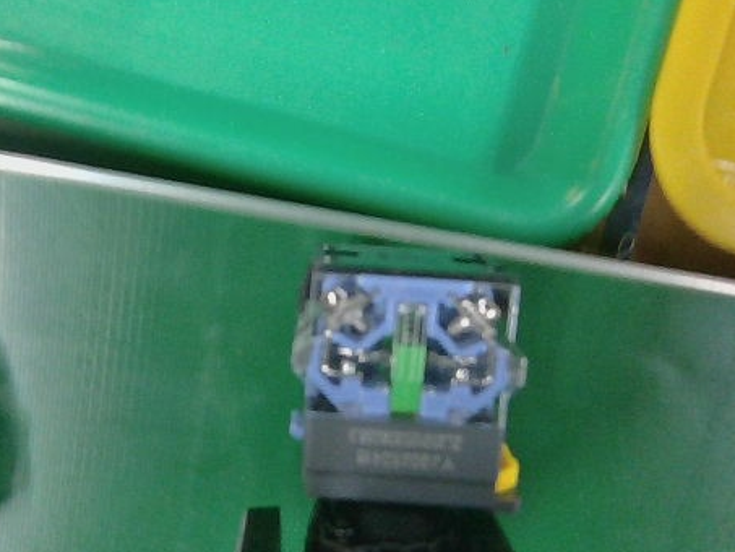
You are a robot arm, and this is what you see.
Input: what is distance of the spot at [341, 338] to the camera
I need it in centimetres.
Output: around 12.6 centimetres
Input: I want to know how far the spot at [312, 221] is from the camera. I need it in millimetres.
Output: around 163 millimetres
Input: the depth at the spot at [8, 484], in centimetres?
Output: around 16.6 centimetres
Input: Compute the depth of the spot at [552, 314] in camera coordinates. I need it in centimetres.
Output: around 17.2 centimetres
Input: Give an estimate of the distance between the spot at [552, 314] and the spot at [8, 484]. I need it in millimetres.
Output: around 129 millimetres
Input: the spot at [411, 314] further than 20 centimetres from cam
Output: no
